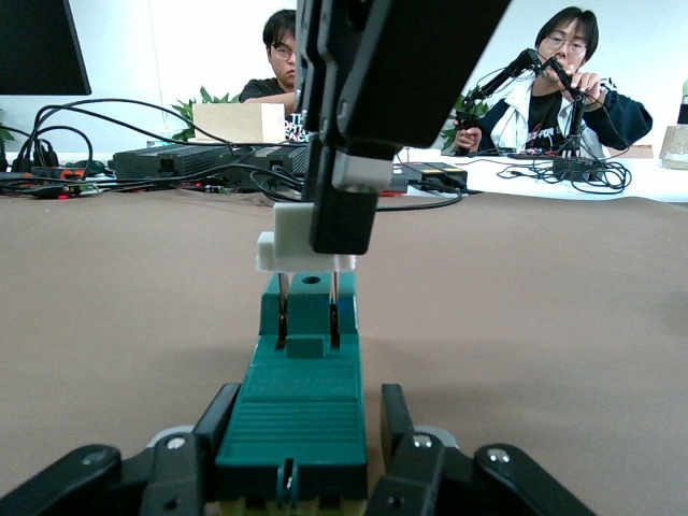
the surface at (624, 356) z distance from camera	8.7 in
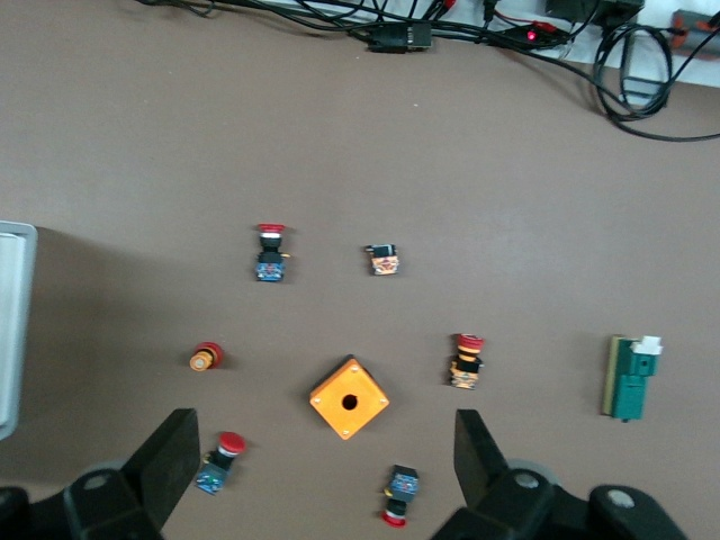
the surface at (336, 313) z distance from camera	24.8 in
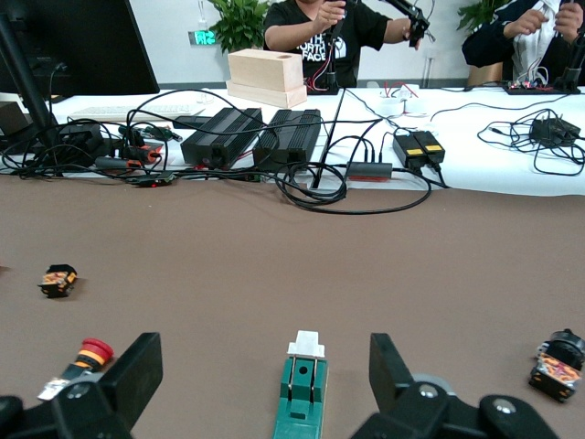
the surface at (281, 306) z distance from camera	19.1 in
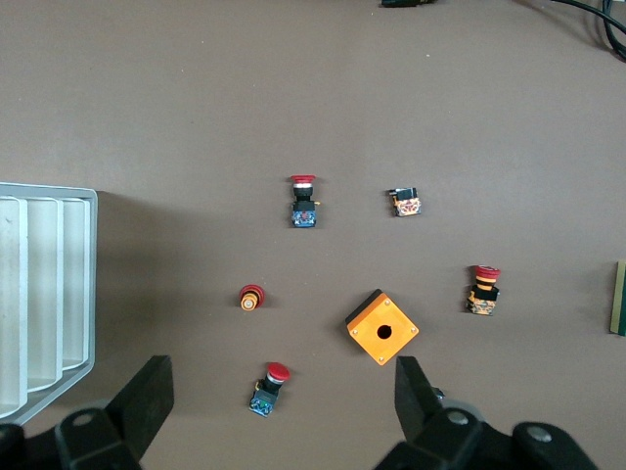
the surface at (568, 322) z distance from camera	24.9 in
